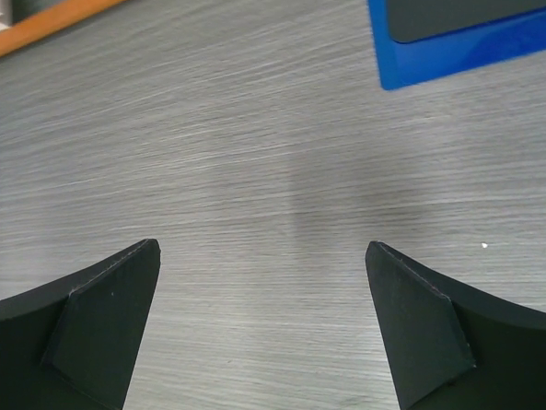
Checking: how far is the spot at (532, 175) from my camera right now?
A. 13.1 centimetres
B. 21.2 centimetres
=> B.
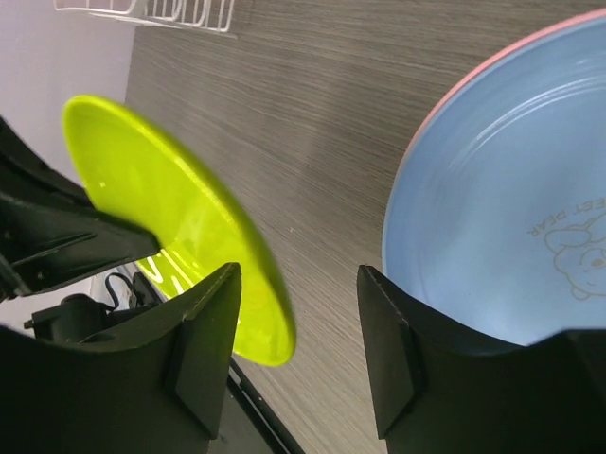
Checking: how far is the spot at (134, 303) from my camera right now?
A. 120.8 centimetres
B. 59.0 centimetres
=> B.
